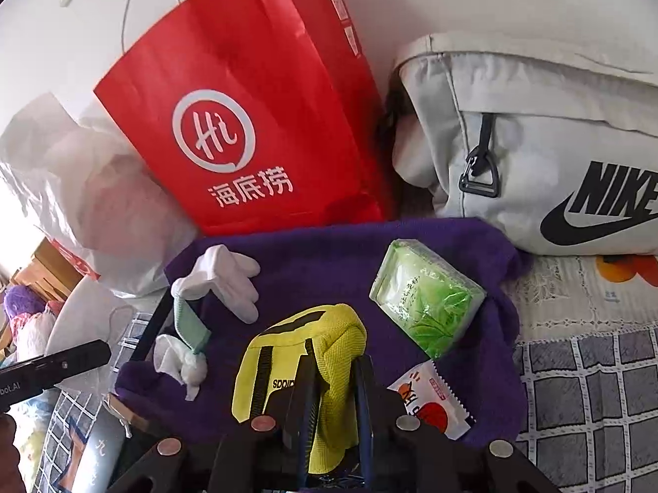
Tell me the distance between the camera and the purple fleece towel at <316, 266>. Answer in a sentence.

Measured from the camera, the purple fleece towel at <316, 266> is 288 millimeters away.

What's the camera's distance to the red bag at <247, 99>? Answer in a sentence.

From the look of it, the red bag at <247, 99> is 191 millimeters from the camera.

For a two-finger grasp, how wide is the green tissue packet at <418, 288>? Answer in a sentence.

The green tissue packet at <418, 288> measures 54 millimeters across.

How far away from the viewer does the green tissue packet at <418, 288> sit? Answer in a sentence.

The green tissue packet at <418, 288> lies at roughly 192 millimeters from the camera.

